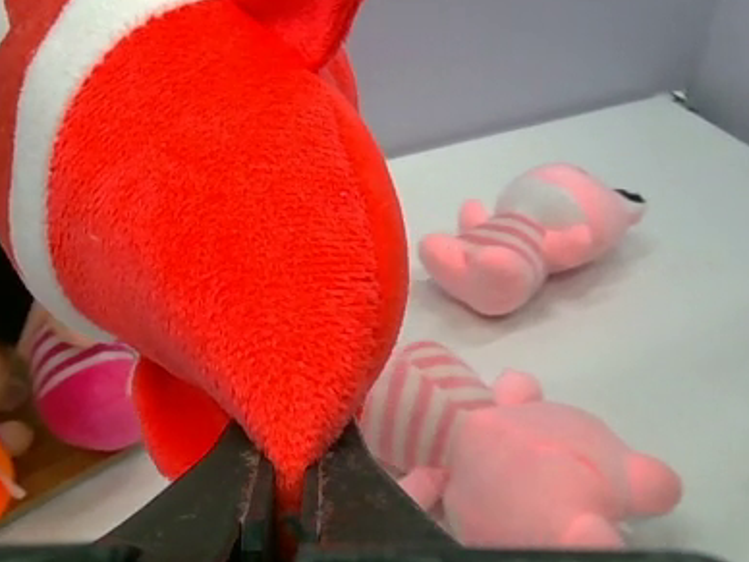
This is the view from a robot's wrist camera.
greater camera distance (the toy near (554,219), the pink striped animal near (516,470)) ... The toy
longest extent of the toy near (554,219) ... 6.2 in
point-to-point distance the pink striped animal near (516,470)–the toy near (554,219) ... 10.2 in
